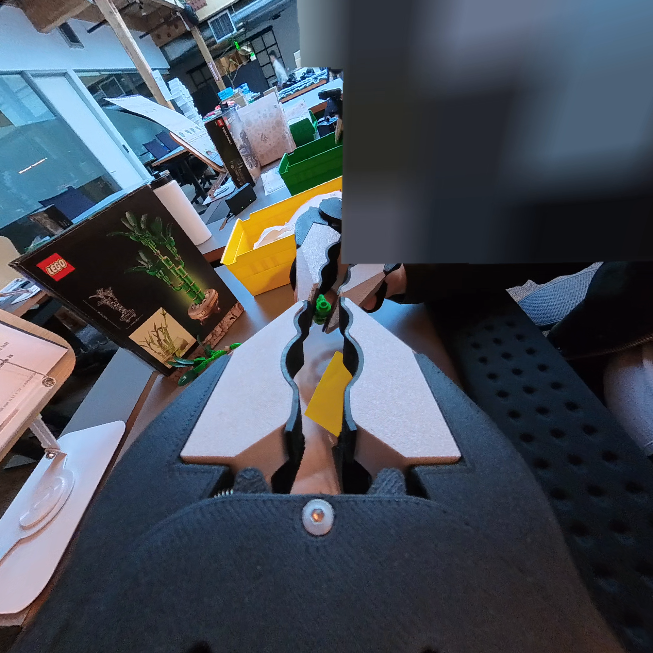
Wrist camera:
Prompt: Find the distance between the green plastic bin near [311, 166] and the camera. [meters] Digits only.
Response: 0.780

Prompt: Find the distance between the yellow plastic bin near [260, 260] and the camera. [meters] Digits only.
Response: 0.530

Prompt: Find the distance between the white cylindrical bottle near [183, 212] and the camera. [meters] Digits only.
Response: 0.837

Prompt: Find the distance between the black cardboard box near [123, 282] and the camera. [meters] Digits only.
Response: 0.395

Prompt: Find the distance between the surface at [533, 458] and the camera. [meters] Digits only.
Response: 0.227

Prompt: Find the distance between the surface at [49, 134] and the camera. [meters] Digits only.
Response: 4.312

Prompt: What's the range from the camera to the surface at [628, 354]? [meters] Digits only.
Response: 0.297

